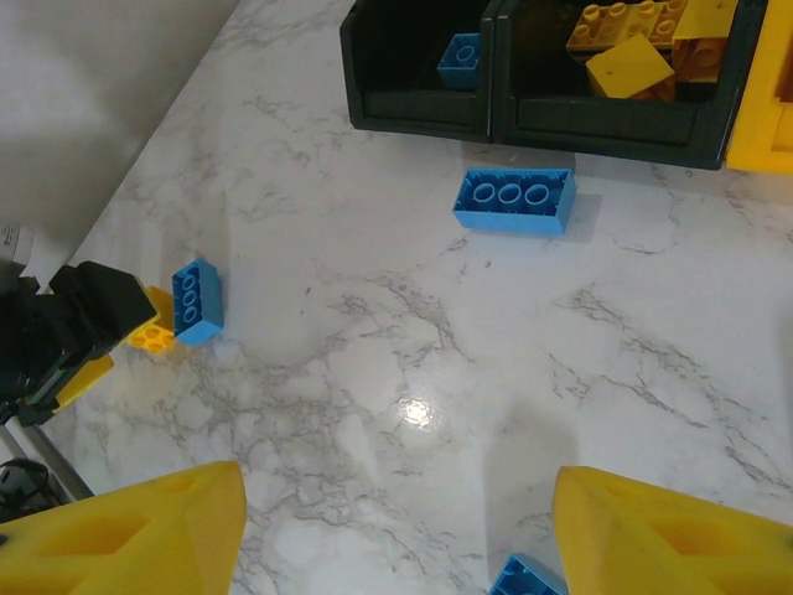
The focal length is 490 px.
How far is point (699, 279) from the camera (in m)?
0.233
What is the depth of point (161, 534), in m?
0.064
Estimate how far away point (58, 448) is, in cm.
42.3
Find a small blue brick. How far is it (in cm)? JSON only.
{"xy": [196, 284], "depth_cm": 38.6}
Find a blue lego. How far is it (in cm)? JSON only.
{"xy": [511, 201], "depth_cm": 28.7}
